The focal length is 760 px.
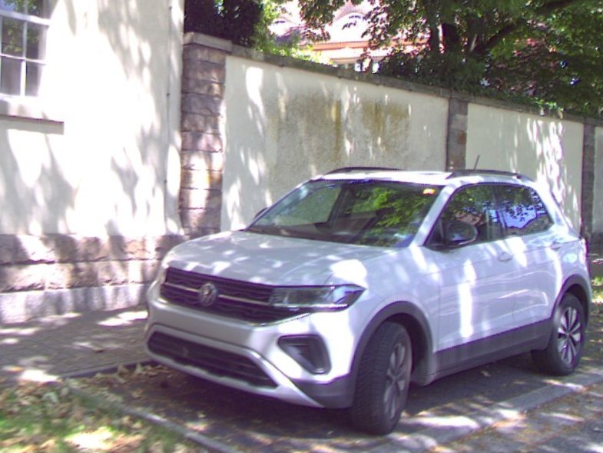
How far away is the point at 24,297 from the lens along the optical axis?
22.8ft

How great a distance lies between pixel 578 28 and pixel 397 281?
16.4 meters

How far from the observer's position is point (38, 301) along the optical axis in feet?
23.1

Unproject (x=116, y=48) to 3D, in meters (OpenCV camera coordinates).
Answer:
(-1.94, -1.82, 7.82)

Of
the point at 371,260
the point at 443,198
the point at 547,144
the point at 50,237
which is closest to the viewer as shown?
the point at 371,260

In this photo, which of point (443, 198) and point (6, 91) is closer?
point (443, 198)

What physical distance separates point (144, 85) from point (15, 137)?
172 centimetres

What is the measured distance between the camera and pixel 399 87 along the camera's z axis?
12.1 meters

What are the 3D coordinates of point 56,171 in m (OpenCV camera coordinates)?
(-2.43, -0.52, 7.36)

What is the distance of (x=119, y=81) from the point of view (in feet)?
25.8

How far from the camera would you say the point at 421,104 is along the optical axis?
12665 mm

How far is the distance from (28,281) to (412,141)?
283 inches

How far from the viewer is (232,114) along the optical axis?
928 cm

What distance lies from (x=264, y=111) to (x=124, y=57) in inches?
92.2

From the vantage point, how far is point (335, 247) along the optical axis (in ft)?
16.4

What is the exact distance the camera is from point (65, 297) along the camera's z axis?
733 centimetres

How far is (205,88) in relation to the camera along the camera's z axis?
8783 mm

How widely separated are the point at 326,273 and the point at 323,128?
20.9ft

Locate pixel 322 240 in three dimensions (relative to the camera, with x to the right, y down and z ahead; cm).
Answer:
(12, 9, 517)

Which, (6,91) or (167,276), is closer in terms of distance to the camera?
(167,276)

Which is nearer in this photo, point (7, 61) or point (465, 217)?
point (465, 217)

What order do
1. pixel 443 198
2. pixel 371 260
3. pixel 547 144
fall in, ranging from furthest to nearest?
pixel 547 144
pixel 443 198
pixel 371 260

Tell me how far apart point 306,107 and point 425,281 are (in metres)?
5.67
